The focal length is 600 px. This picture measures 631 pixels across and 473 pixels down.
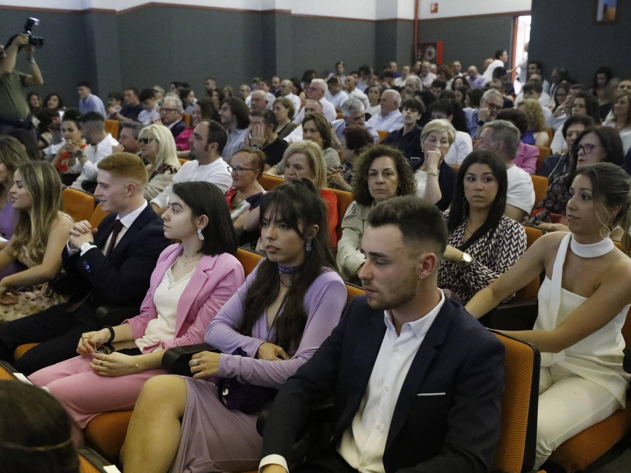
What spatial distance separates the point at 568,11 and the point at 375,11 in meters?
7.22

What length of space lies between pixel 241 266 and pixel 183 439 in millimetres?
749

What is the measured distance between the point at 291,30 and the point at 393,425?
13066mm

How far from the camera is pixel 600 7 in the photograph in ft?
27.7

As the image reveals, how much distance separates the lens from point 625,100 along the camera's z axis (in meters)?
5.05

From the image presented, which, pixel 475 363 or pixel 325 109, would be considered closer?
pixel 475 363

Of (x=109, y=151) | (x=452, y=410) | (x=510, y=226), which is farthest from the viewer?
(x=109, y=151)

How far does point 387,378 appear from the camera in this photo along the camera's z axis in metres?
1.53

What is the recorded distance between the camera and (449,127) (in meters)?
4.22

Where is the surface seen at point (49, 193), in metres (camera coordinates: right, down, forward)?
(-1.28, -0.21, 2.93)

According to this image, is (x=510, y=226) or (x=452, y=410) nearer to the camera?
(x=452, y=410)

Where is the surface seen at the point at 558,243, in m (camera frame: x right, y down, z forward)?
(0.85, 0.03, 2.10)

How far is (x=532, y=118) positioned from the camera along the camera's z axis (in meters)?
5.48

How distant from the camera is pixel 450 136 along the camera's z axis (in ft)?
13.8

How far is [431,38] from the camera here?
49.1ft

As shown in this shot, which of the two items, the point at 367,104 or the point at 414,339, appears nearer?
the point at 414,339

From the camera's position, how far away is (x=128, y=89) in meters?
9.76

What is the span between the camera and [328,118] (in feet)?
25.4

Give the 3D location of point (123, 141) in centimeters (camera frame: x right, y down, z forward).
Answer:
(-169, -83, 533)

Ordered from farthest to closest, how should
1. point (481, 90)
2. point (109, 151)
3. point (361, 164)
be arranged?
point (481, 90)
point (109, 151)
point (361, 164)

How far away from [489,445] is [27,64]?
37.9ft

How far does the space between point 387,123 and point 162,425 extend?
5705 millimetres

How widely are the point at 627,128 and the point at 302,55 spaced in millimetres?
9823
